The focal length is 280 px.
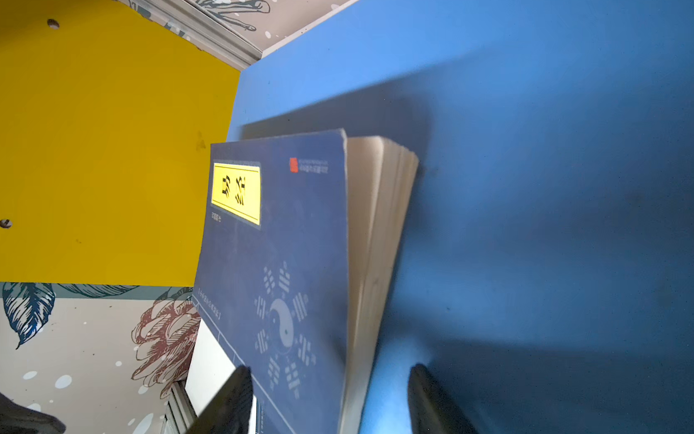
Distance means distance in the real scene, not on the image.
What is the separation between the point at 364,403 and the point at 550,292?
7.7cm

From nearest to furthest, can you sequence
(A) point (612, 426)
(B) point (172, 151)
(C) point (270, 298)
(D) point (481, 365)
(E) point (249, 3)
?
1. (A) point (612, 426)
2. (D) point (481, 365)
3. (C) point (270, 298)
4. (B) point (172, 151)
5. (E) point (249, 3)

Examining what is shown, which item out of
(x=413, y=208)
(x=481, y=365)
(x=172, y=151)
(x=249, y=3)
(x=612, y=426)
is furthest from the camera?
(x=249, y=3)

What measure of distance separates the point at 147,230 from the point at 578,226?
274mm

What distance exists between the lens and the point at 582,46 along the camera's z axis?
0.082 m

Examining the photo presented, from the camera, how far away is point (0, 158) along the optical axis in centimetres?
16.5

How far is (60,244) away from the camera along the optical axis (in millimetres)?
189

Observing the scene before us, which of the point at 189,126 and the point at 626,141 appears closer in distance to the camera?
the point at 626,141

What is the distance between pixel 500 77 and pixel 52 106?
0.267 m

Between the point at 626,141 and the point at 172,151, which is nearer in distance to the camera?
the point at 626,141

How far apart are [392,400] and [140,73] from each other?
270 millimetres

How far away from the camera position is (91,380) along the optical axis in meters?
0.520

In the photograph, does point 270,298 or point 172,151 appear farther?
point 172,151

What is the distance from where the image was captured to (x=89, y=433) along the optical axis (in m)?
0.528

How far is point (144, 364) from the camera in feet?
1.904

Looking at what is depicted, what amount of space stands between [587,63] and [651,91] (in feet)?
0.053

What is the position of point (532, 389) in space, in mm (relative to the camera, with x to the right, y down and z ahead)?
(50, 43, 78)

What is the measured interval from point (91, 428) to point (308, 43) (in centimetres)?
78.2

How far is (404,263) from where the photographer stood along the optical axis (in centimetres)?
11.0

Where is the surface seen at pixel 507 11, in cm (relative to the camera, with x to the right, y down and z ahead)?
(5.4, -6.5, 9.9)

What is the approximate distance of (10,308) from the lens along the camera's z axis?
431mm

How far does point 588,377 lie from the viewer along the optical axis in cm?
7.1

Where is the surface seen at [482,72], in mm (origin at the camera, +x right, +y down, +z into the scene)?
(47, -47, 101)
